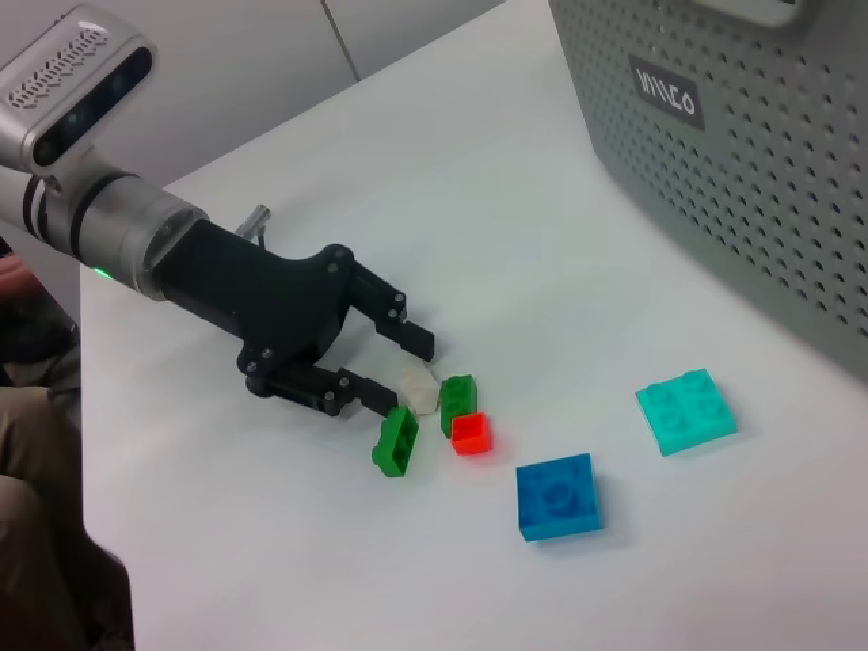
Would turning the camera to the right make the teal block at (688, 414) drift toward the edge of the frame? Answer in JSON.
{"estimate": "no"}
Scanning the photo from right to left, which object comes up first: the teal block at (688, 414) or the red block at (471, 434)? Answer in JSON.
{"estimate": "the teal block"}
